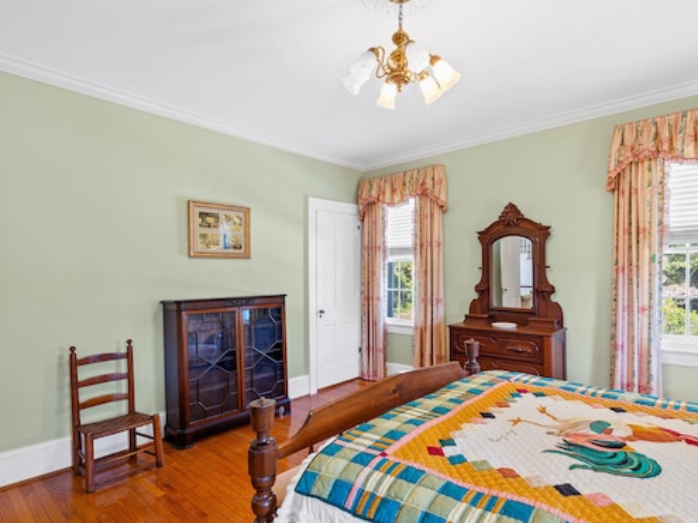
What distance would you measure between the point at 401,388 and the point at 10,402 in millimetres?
2522

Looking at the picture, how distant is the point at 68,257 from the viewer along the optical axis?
2.97m

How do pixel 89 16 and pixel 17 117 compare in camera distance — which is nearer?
pixel 89 16

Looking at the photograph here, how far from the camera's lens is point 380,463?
4.10 feet

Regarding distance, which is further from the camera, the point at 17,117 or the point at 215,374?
the point at 215,374

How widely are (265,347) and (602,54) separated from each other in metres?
3.38

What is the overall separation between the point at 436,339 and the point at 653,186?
7.67 ft

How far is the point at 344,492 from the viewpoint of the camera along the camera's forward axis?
1199 millimetres

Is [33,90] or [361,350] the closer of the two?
[33,90]

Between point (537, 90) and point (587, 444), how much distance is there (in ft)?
8.55

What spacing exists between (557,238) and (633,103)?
46.4 inches

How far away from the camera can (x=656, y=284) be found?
2.87 meters

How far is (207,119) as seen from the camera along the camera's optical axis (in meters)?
3.65

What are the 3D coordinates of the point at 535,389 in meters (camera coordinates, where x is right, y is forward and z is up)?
(0.93, 1.96, -0.64)

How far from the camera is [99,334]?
3100 mm

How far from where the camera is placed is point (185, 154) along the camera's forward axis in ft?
11.7

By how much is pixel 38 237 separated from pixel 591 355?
4.17 metres

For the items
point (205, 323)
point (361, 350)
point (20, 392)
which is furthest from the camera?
point (361, 350)

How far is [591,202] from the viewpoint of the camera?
3284 millimetres

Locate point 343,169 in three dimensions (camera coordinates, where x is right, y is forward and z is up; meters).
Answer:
(-0.05, 4.91, 1.08)

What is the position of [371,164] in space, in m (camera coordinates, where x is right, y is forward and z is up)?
(0.29, 4.97, 1.17)

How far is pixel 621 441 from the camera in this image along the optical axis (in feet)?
4.37

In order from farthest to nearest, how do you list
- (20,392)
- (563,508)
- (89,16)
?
(20,392)
(89,16)
(563,508)
